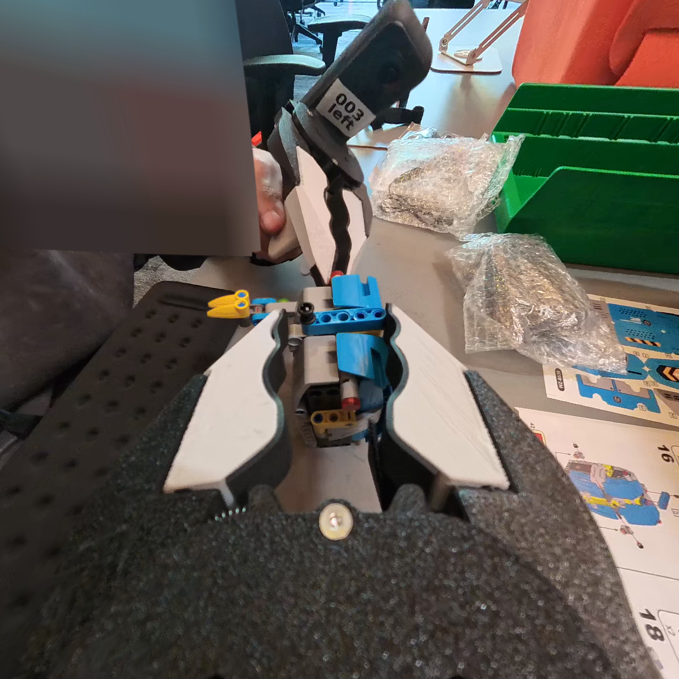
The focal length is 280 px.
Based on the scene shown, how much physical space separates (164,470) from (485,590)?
65 mm

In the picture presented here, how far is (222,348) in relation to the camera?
25.8 centimetres

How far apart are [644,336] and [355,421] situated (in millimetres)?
304

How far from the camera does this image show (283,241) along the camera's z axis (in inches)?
7.71

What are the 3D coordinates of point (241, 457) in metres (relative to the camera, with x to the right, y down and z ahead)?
(-0.023, 0.028, 0.067)

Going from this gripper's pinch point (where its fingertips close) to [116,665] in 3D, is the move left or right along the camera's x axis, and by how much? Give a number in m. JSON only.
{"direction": "left", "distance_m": 0.028}

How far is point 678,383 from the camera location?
0.779 feet

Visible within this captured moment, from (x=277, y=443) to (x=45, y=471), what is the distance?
223mm

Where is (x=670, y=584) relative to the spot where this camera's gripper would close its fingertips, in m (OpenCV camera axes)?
(0.186, 0.152, 0.007)

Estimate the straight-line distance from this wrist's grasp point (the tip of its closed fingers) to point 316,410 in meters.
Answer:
0.053

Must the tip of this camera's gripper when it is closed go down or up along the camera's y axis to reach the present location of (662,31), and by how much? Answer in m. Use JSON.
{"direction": "up", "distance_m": 0.316}

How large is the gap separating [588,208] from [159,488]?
14.37 inches

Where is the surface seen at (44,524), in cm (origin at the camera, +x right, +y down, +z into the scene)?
(-17.8, 11.2, 17.1)

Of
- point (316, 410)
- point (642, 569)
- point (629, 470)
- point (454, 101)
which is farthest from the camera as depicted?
point (454, 101)

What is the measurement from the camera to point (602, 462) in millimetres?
202

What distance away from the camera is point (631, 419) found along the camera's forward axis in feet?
0.729

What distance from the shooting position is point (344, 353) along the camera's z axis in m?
0.122

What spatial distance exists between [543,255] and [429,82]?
65.0 cm

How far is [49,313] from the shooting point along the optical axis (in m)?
0.239

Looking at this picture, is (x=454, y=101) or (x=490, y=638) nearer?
(x=490, y=638)

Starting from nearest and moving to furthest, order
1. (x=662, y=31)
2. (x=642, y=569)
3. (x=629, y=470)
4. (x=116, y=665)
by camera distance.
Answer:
1. (x=116, y=665)
2. (x=642, y=569)
3. (x=629, y=470)
4. (x=662, y=31)

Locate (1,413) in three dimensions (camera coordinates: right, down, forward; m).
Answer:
(-0.262, 0.058, 0.221)

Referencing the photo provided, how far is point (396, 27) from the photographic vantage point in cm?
16.8

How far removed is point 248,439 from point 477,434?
57 millimetres

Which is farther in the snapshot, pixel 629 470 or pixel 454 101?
pixel 454 101

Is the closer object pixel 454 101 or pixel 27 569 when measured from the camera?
pixel 27 569

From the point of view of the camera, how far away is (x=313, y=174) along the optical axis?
188 millimetres
